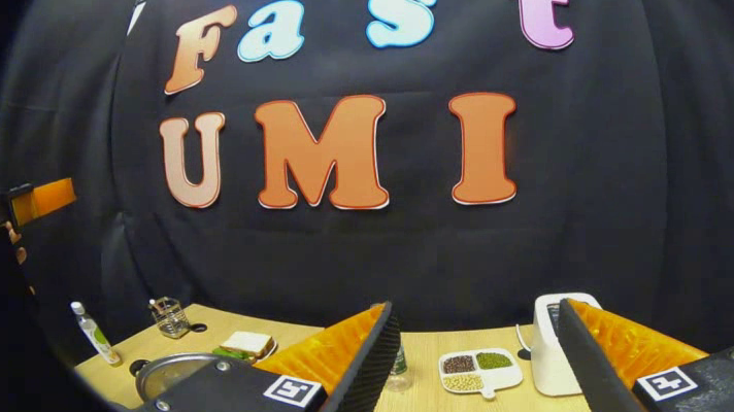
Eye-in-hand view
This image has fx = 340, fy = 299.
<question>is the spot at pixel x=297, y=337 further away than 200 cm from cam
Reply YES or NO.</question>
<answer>NO.</answer>
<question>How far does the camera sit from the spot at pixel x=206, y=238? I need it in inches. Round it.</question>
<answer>About 35 in from the camera.</answer>
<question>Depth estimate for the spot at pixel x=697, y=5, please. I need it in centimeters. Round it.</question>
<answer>36 cm, roughly.</answer>
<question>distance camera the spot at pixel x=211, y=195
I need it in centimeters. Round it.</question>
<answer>Looks like 85 cm.</answer>
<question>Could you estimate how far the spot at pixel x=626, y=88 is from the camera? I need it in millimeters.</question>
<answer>Around 618 mm.</answer>
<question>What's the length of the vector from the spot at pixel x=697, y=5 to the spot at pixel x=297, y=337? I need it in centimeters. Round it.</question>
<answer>Around 144 cm.</answer>
